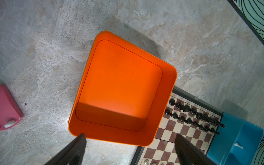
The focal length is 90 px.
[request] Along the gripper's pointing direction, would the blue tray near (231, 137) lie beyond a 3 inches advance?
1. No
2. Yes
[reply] 2.
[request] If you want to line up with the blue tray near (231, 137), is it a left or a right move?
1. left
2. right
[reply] 2.
